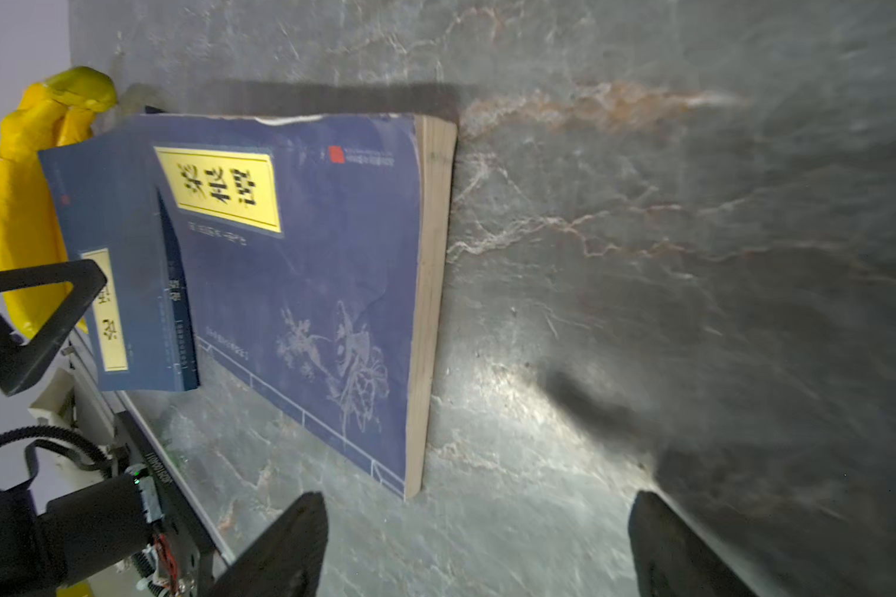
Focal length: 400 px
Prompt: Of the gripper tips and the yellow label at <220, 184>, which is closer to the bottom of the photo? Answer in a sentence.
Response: The gripper tips are closer to the bottom edge than the yellow label at <220, 184>.

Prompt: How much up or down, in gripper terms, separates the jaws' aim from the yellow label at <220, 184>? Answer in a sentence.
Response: Moving 0.044 meters up aligns it.

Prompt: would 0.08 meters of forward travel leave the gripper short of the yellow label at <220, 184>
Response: Yes.

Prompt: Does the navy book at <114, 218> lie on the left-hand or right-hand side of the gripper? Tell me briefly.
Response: left

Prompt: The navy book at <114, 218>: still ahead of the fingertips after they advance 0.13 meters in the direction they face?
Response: Yes.

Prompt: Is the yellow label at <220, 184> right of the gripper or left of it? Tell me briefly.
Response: The yellow label at <220, 184>? left.

